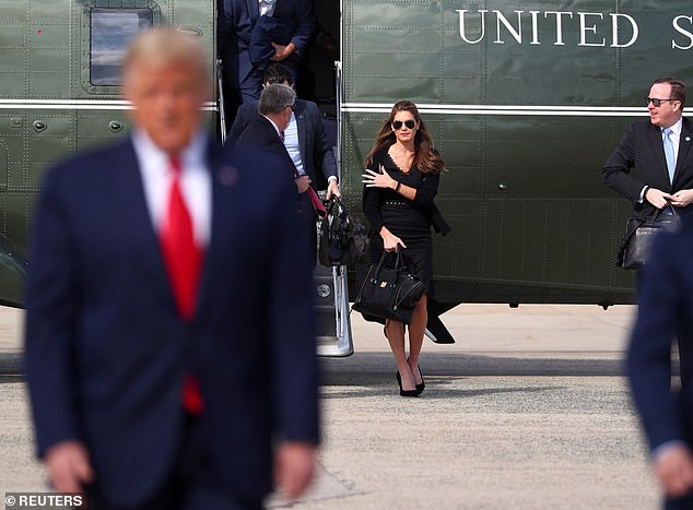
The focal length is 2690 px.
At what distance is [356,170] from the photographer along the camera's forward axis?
20.2 metres

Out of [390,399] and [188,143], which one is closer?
[188,143]

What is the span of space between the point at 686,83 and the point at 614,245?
138 centimetres

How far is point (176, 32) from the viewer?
6.23 meters

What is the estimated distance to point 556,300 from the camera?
2098 centimetres

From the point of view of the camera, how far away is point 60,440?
19.5 feet

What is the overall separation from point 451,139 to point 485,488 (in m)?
8.03

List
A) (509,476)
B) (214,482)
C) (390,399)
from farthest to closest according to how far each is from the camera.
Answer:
1. (390,399)
2. (509,476)
3. (214,482)

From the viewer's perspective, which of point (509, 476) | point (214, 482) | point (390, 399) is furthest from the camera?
point (390, 399)

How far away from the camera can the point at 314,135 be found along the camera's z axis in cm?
1902

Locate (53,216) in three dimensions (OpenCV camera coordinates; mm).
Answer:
(-664, -87, 6090)

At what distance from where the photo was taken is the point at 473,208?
20.6 m

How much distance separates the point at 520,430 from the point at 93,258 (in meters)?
10.00

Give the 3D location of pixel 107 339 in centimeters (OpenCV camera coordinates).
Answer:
(-54, 19, 605)

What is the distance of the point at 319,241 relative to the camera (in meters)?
18.5

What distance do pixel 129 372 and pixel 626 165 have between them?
11.8m

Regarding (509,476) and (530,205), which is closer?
(509,476)

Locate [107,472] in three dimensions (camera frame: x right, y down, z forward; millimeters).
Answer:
(-537, 489, 6046)

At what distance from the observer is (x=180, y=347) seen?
6013 mm

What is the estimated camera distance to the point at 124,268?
599 cm

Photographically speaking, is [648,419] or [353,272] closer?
[648,419]

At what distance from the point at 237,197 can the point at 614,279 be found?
14.9 m

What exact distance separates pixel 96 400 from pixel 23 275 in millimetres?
13136
